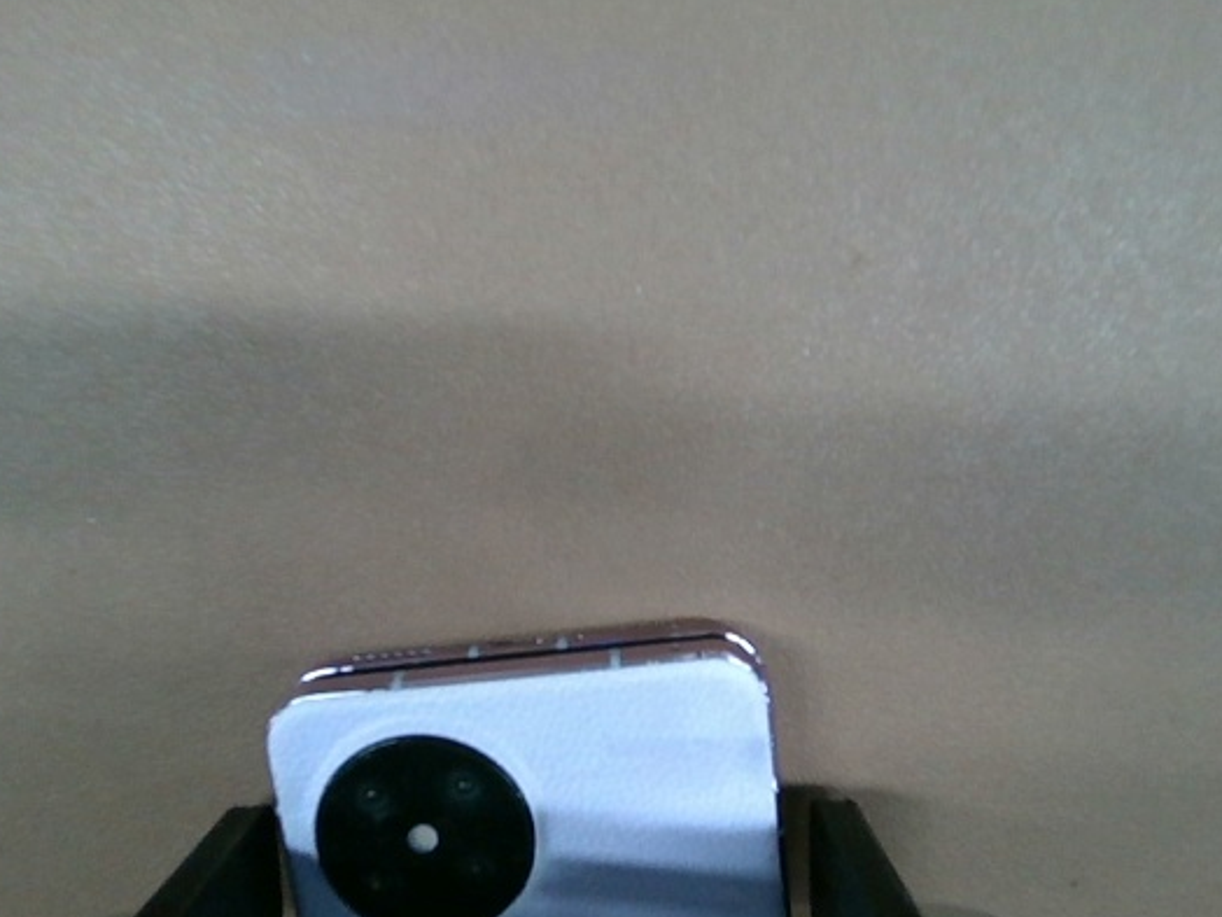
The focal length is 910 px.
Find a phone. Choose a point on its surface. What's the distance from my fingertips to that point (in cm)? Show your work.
Where the fingertips would meet: pixel (545, 817), depth ≈ 16.4 cm
Phone: pixel (535, 829), depth ≈ 12.7 cm
Ahead = object depth - fingertip depth = 12.7 - 16.4 = -3.7 cm
Right of the fingertips ≈ 0.1 cm
Down from the fingertips ≈ -1.2 cm
Total distance = sqrt(ahead^2 + right^2 + down^2) = sqrt((-3.7)^2 + 0.1^2 + (-1.2)^2) = 3.9 cm
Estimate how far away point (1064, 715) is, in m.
0.140
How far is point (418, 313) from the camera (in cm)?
13.3
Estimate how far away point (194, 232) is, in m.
0.132
